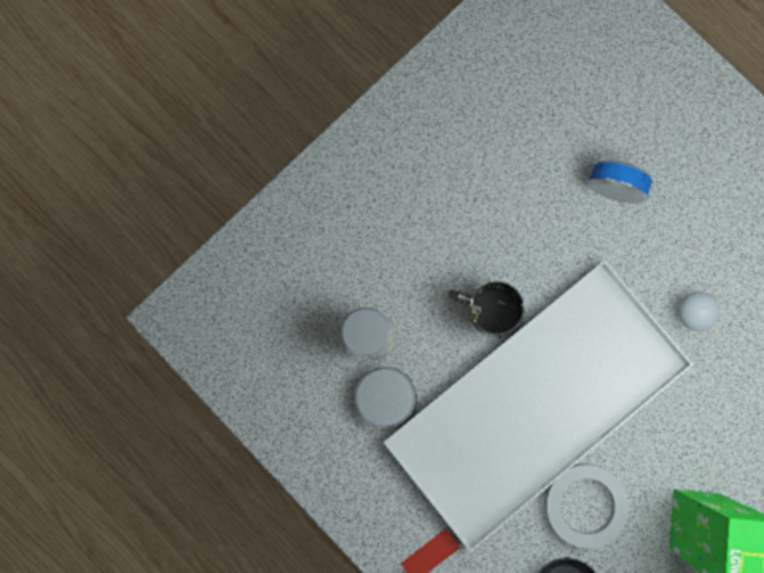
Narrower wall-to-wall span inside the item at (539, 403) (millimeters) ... 185
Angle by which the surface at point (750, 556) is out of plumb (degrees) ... 90
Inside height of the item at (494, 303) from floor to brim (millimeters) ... 89
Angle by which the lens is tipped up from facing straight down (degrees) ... 9
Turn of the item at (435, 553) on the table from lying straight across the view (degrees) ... 36
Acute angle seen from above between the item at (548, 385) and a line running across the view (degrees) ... 39
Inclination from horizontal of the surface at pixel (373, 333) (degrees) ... 0
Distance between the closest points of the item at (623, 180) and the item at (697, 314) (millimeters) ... 144
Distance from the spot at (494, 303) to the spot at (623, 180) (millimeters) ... 249
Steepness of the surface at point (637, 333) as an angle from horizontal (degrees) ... 0
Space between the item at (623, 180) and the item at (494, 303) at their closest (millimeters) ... 187
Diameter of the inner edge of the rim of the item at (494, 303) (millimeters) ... 68
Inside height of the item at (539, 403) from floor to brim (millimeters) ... 31
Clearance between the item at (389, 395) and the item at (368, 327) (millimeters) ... 12
